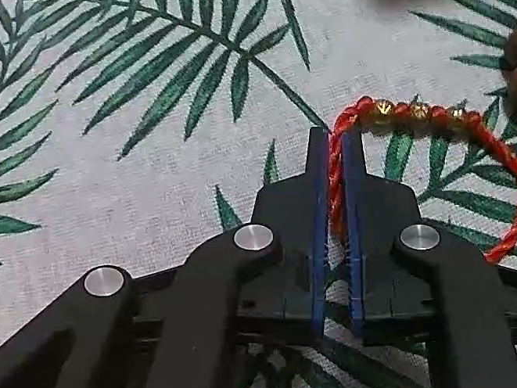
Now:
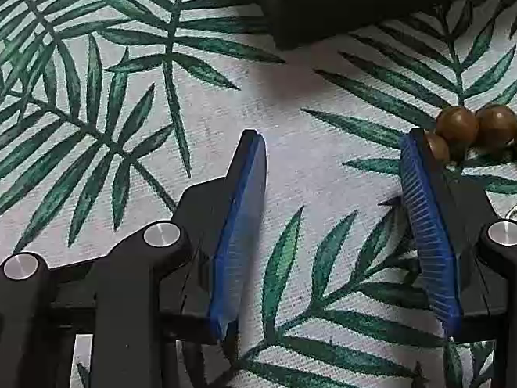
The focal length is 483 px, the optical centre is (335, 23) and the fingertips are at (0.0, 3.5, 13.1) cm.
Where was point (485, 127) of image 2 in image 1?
out of view
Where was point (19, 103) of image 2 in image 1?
[127, 11]
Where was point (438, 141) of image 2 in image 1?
out of view
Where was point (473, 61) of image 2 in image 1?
out of view
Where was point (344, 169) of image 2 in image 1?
[452, 63]
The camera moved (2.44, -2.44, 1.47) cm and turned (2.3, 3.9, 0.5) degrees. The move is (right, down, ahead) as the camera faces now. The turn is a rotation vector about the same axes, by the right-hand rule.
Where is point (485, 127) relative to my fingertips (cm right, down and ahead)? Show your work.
Same point in image 1: out of view, so can't triangulate
Depth ≈ 14.0 cm
Right of the camera ≈ 4.6 cm
Down from the camera ≈ 3.2 cm
From the fingertips = (right, down, depth) - fingertips = (4.6, 3.2, 14.0) - (0.0, 3.5, 13.1) = (4.6, -0.3, 0.9) cm
If I closed now, would that point be between the fingertips? maybe
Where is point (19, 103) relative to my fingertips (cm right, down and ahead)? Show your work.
Same point in image 1: (127, 11)
Lens distortion: too large to triangulate
Depth ≈ 13.6 cm
Right of the camera ≈ -10.6 cm
Down from the camera ≈ 2.7 cm
From the fingertips = (right, down, depth) - fingertips = (-10.6, 2.7, 13.6) - (0.0, 3.5, 13.1) = (-10.6, -0.8, 0.5) cm
If I closed now, would that point be between the fingertips? no
